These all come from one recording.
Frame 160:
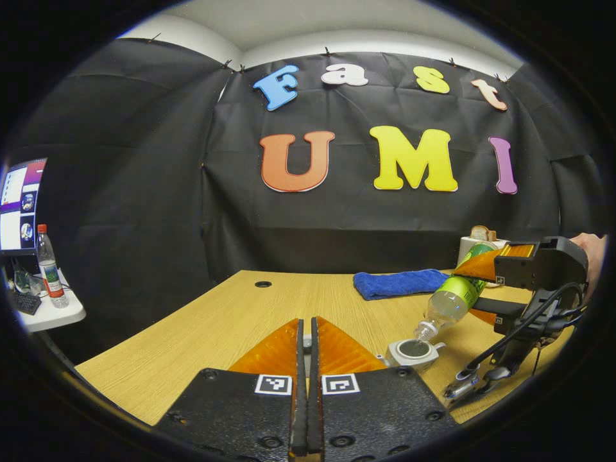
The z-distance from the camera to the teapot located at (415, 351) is 7.0 inches.
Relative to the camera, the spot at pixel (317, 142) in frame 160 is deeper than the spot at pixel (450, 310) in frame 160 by 22.7 inches.
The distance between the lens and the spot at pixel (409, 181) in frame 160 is 26.1 inches.
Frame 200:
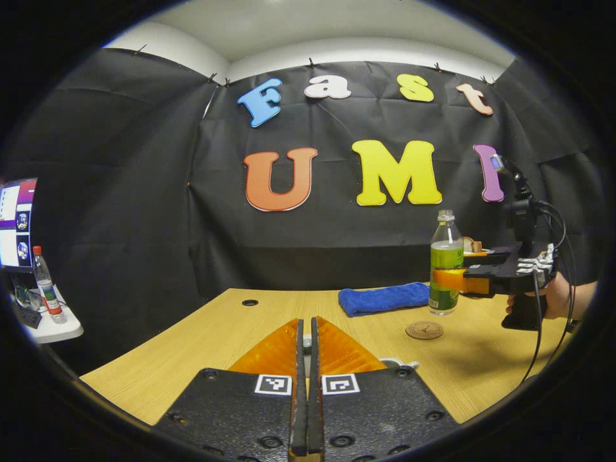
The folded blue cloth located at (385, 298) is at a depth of 20.9 inches.
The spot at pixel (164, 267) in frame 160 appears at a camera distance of 24.1 inches.
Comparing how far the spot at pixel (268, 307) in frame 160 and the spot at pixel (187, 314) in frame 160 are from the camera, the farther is the spot at pixel (268, 307) in frame 160.
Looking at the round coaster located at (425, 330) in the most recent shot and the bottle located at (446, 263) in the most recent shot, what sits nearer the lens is the bottle.
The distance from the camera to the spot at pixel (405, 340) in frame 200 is 13.0 inches.
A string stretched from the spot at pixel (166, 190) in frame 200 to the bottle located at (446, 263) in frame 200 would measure 36.3 inches.
